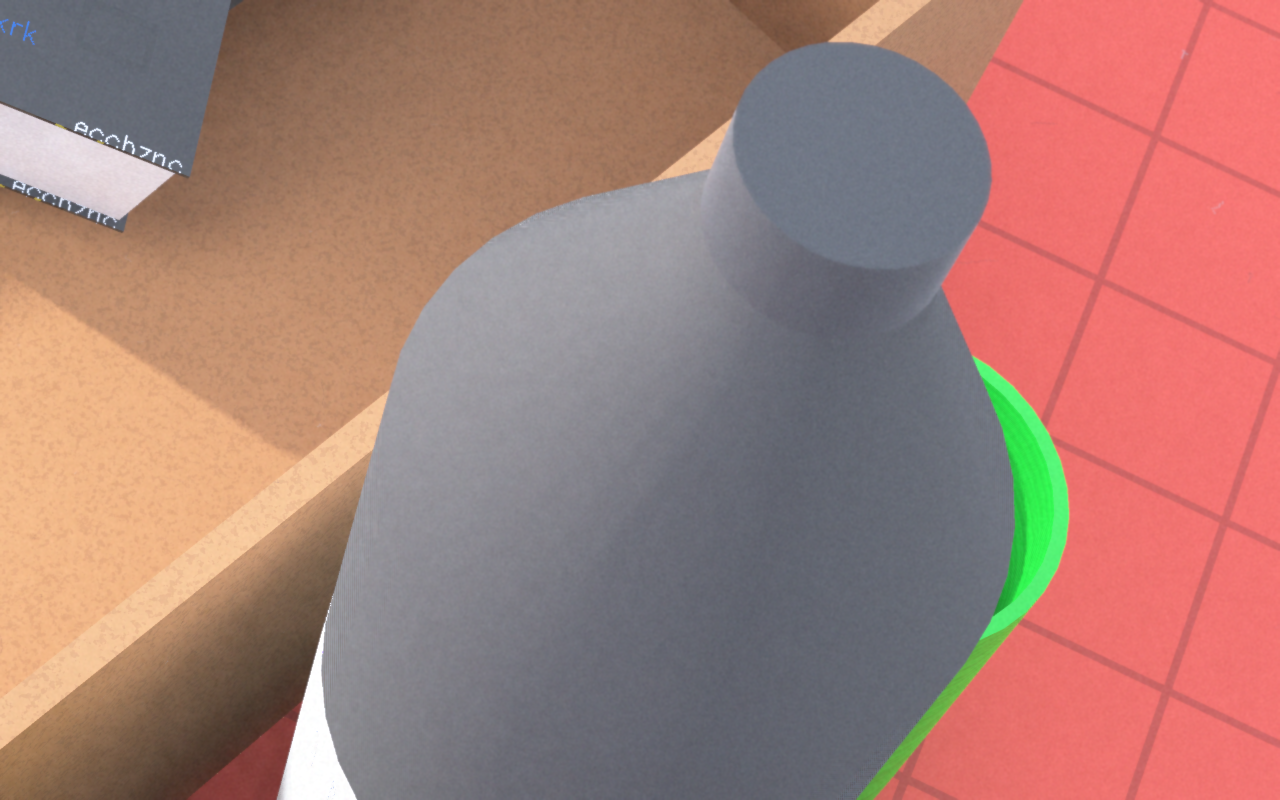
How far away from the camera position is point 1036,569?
53.4 centimetres

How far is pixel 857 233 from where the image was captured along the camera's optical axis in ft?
1.008

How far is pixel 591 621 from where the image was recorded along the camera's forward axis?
1.147 feet

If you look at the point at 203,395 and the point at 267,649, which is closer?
the point at 267,649

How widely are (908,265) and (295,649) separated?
11.07 inches

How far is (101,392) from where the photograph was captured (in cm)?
62.1

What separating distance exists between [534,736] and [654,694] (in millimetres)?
21

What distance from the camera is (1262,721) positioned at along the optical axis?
64.6cm

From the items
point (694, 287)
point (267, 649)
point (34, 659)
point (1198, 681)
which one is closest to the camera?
point (694, 287)

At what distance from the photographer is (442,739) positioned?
385mm

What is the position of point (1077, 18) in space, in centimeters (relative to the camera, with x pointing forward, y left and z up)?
(73.3, -11.4, 10.0)

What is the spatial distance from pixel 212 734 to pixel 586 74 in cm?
20.8

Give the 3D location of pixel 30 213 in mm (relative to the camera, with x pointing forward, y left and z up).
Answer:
(638, 139, 43)

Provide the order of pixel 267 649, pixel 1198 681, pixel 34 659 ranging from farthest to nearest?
pixel 1198 681
pixel 34 659
pixel 267 649

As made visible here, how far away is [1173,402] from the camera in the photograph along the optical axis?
683 mm

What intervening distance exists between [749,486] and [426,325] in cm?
6.3

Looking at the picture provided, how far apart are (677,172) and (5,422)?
0.171 metres

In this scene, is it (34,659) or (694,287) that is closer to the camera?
(694,287)

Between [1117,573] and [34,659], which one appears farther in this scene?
[1117,573]

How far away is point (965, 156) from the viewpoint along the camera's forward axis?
315 mm

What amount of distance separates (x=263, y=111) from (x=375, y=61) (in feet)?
0.103

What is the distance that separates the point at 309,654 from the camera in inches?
22.61

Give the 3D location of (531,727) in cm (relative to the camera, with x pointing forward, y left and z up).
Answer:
(36.3, 1.4, -4.3)
